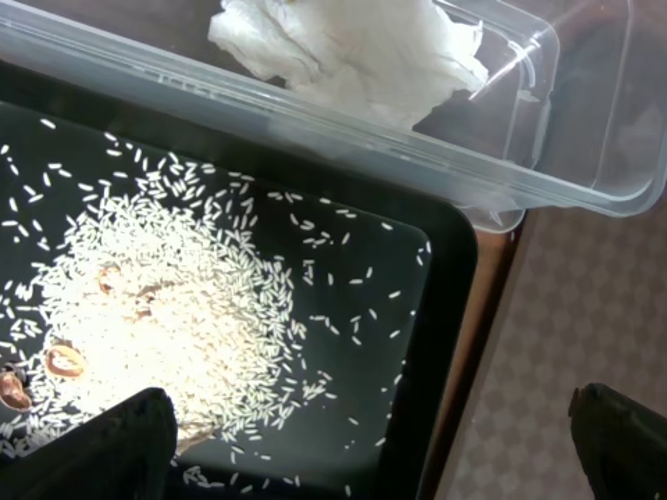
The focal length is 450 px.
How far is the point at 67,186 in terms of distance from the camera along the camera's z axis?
9.42 inches

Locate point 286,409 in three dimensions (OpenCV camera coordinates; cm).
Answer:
(-2.5, 8.8, 25.1)

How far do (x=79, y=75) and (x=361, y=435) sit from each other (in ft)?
0.733

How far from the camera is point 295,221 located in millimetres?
254

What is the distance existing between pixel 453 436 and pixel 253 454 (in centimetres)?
11.6

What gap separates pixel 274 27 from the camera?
22.8cm

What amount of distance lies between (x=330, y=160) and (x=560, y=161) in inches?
4.97

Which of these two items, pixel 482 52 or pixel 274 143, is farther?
pixel 482 52

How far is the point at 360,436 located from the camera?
0.256 meters

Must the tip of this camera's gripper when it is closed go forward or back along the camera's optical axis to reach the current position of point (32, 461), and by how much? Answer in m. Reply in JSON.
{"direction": "back", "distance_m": 0.026}

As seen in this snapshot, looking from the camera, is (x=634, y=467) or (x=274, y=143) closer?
(x=634, y=467)

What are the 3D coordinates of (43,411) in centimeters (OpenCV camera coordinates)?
(-14.3, 8.1, 23.5)

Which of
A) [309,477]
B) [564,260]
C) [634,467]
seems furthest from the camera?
[564,260]

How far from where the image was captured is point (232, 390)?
9.73 inches

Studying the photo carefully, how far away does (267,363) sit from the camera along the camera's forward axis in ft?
0.821

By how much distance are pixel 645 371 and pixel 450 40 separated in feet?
0.813

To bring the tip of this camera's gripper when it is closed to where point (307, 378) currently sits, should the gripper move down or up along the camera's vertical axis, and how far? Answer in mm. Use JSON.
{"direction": "down", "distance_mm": 38}

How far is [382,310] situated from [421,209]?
0.206 ft

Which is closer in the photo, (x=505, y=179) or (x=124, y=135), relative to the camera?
(x=505, y=179)

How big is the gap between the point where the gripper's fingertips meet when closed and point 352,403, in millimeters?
170

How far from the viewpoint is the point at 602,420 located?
0.243ft

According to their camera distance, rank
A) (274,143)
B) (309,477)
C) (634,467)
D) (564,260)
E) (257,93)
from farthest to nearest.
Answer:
(564,260) > (309,477) > (274,143) > (257,93) > (634,467)

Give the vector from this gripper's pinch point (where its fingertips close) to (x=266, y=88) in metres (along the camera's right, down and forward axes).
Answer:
(-0.029, -0.087, 0.056)

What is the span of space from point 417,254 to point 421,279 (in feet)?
0.049

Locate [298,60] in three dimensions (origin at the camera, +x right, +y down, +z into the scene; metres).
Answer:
(-0.018, -0.097, 0.233)

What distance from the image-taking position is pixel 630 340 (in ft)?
0.930

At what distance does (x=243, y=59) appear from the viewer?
0.230m
